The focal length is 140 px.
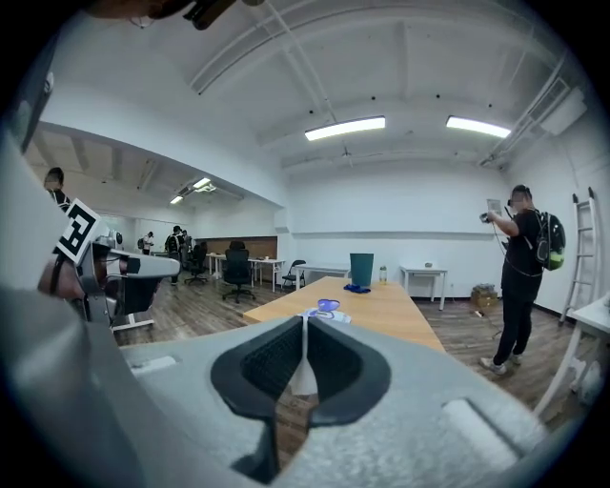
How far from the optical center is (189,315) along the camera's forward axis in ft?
5.399

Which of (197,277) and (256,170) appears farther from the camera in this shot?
(197,277)

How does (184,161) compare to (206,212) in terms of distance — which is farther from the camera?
(206,212)

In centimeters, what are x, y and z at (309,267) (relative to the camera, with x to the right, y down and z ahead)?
(2.0, 38.9, 252.9)

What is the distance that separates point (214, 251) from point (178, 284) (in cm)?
216.3

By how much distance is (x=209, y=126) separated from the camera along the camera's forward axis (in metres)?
1.525

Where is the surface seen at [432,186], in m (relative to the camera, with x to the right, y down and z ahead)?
(2.657, -1.270, 2.377)

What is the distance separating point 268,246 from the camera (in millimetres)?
3995

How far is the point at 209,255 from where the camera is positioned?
174.51 inches

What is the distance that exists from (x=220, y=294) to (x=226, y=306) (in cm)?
71.5

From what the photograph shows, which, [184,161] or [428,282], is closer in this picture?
[184,161]

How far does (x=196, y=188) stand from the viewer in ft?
11.073

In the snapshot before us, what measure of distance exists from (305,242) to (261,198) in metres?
1.510

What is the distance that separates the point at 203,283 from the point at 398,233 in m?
4.958

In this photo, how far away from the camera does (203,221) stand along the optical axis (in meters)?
5.280

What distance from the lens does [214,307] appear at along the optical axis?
2.088 metres

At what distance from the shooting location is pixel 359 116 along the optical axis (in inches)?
74.34

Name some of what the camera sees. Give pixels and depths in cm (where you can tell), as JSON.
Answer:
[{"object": "wipe", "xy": [303, 378]}, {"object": "pack", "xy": [324, 310], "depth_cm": 61.3}]
